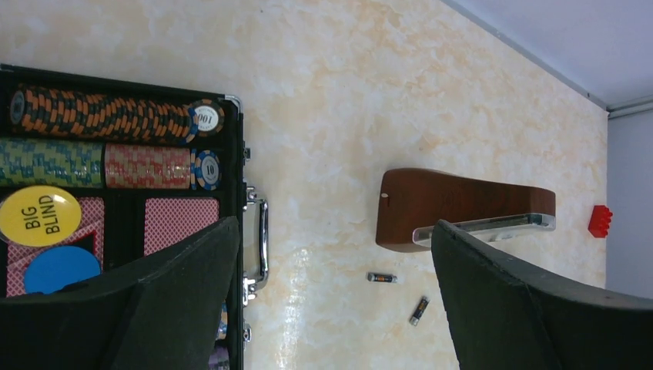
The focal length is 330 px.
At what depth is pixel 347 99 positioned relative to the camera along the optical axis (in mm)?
450

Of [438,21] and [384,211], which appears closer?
[384,211]

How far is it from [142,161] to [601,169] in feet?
2.977

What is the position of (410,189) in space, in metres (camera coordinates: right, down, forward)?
(0.098, 0.005, 0.413)

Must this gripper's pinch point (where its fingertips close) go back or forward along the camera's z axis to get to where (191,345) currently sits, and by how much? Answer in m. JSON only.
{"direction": "back", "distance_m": 0.045}

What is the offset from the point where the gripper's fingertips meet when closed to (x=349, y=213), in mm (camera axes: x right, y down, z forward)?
(23, 18, 285)

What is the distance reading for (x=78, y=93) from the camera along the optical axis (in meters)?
0.275

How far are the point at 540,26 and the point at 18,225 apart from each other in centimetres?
80.5

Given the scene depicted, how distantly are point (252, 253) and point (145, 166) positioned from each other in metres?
0.143

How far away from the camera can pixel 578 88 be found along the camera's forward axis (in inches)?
29.73

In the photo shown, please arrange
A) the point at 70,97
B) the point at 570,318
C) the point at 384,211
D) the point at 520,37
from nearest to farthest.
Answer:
the point at 570,318 < the point at 70,97 < the point at 384,211 < the point at 520,37

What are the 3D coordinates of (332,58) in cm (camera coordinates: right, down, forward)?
(0.0, -16.9, 44.6)

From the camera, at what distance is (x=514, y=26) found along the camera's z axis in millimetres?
632

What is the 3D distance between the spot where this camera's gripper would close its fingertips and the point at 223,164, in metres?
0.226

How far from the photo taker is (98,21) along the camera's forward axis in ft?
1.064

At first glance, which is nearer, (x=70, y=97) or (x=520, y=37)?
(x=70, y=97)

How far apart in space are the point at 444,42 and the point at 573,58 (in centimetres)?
34.8

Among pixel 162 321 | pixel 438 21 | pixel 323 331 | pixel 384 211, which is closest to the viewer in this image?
pixel 162 321

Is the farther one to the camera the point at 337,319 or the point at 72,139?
the point at 337,319

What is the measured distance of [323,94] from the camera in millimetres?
435

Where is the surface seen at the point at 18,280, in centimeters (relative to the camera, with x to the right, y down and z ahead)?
(-24.7, 7.5, 25.9)

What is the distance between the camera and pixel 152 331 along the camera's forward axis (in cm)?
8.2

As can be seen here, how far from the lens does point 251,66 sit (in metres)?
0.393

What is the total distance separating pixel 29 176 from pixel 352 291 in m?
0.342

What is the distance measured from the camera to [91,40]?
1.049 feet

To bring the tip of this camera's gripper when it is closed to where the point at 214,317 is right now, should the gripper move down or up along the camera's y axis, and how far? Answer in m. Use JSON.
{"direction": "down", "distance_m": 0.031}

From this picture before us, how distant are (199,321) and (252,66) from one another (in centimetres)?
34.2
